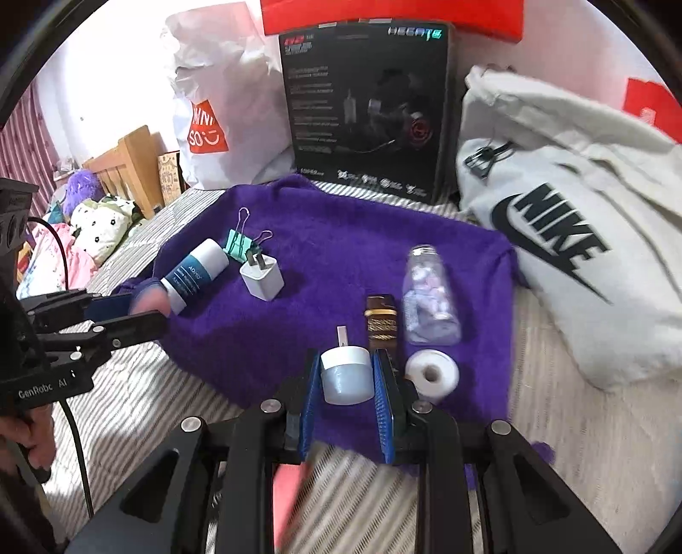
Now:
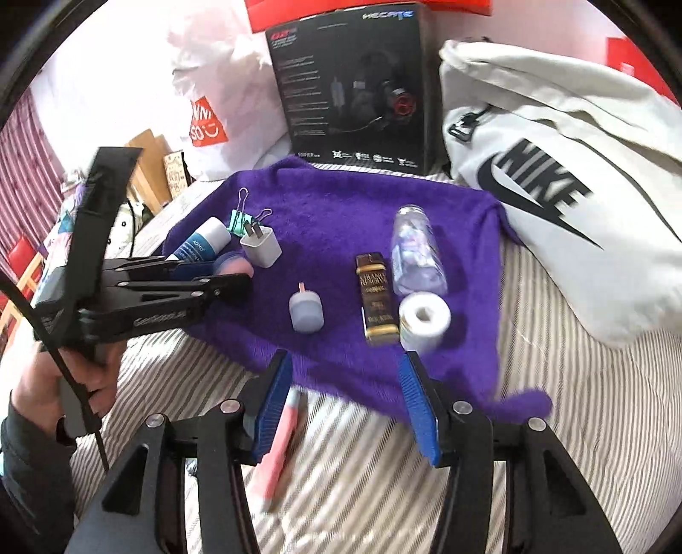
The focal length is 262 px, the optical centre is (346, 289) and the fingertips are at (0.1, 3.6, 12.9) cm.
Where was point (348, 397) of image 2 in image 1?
[356, 450]
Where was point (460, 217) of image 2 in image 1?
[471, 258]
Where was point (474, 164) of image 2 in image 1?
[489, 202]
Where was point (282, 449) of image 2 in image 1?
[291, 501]
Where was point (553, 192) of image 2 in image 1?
[570, 244]
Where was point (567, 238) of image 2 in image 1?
[578, 292]
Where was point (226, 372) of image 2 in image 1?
[227, 412]
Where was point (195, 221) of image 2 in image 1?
[189, 241]
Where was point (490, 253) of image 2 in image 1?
[502, 300]
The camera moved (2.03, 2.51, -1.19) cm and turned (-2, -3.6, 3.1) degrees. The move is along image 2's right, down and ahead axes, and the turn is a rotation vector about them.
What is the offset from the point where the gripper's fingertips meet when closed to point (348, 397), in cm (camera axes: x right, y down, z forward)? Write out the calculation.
Same point in image 1: (356, 450)
Lens distortion: too large to triangulate
Depth by eye ≈ 13.5 cm
Right of the camera ≈ 0.1 cm
Down from the camera ≈ 5.9 cm
Offset = (right, down, depth) − fingertips = (0.1, 5.9, 13.5) − (0.1, 3.6, 12.9) = (0.0, 2.3, 0.6) cm
Between the fingers? no
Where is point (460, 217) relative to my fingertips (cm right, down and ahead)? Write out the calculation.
Same point in image 1: (471, 258)
Lens distortion: small
Corrected for the turn = (471, 258) rotated by (2, 3.6, -3.1) degrees = (490, 240)
Parallax in x = 490 − 460 = 30 px
Pixels from centre = 490 − 346 = 144 px
Depth = (focal length × move right − pixels from centre × move ahead) ÷ parallax = (262 × 2.03 − 144 × (-1.19)) ÷ 30 = (531.86 − (-171.36)) ÷ 30 = 703.22 ÷ 30 = 23.4 cm
Right of the camera ≈ 11.3 cm
Down from the camera ≈ -7.1 cm
Offset = (right, down, depth) − fingertips = (11.3, -7.1, 23.4) − (0.1, 3.6, 12.9) = (11.2, -10.7, 10.5) cm
Between the fingers? no
